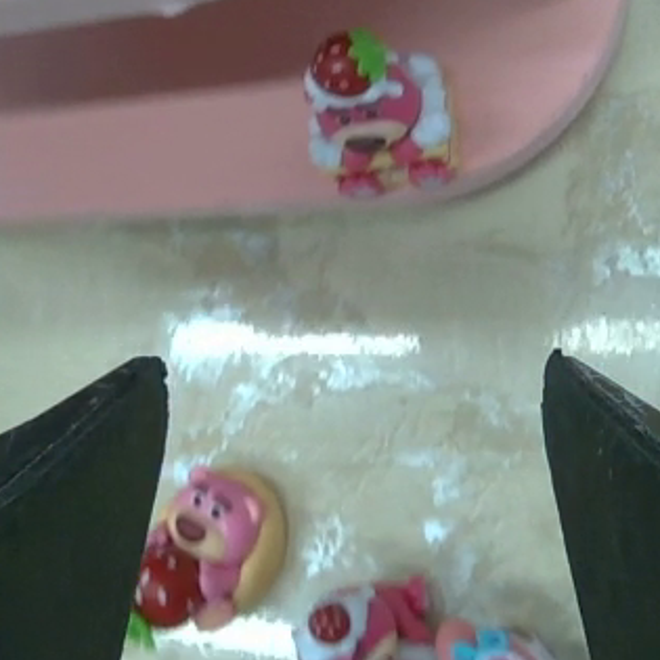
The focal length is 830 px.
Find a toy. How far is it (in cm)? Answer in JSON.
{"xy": [380, 124], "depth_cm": 27.8}
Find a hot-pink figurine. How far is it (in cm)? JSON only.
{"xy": [367, 638], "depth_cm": 26.5}
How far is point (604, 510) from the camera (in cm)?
11.0
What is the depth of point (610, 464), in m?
0.108
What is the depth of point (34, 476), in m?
0.090
